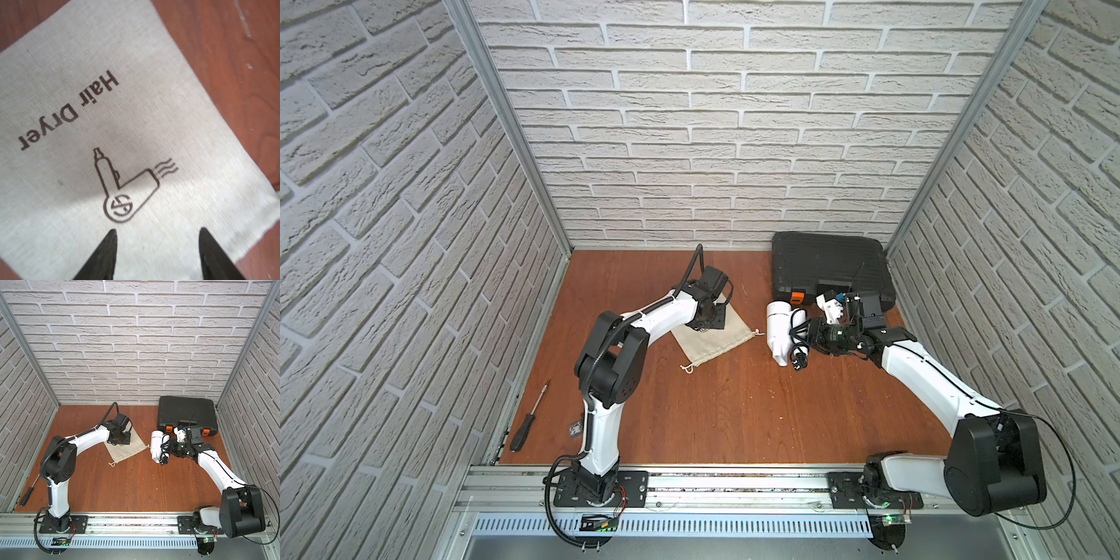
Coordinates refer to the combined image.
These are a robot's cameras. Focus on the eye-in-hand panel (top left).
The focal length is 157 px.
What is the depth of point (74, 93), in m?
0.13
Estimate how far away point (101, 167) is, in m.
0.13
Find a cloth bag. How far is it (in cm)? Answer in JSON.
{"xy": [84, 109], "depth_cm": 13.1}
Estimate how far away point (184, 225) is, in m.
0.15
